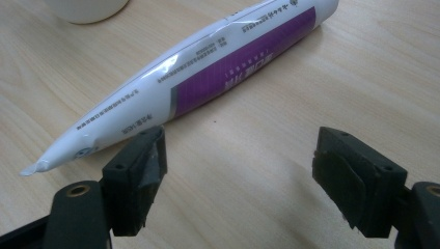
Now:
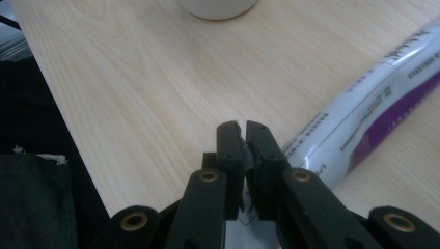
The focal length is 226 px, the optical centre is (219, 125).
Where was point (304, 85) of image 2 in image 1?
hidden
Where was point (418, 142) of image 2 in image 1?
[274, 89]
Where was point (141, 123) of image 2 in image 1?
[21, 133]
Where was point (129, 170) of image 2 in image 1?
[8, 180]
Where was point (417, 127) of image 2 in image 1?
[273, 77]
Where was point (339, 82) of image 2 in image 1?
hidden
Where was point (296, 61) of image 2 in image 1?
[168, 44]
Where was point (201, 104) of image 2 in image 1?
[81, 101]
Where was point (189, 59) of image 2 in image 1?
[68, 63]
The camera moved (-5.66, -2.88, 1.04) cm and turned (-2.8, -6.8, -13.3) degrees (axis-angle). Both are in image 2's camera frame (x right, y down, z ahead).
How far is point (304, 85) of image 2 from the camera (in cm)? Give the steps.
In image 1: hidden, so can't triangulate
Estimated depth: about 14.9 cm
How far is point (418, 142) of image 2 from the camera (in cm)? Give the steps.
In image 1: (274, 89)
Lens distortion: small
Corrected for the turn = (274, 89) rotated by (2.8, 6.8, 13.3) degrees = (312, 94)
Shift in x = 312 - 418 = -106 px
Pixels from centre = 312 - 219 = 93 px
Depth = (focal length * move right - pixels from centre * move ahead) / shift = (226 * (-5.66) - 93 * 1.04) / (-106) = (-1279.16 - 96.72) / (-106) = -1375.88 / (-106) = 13.0 cm
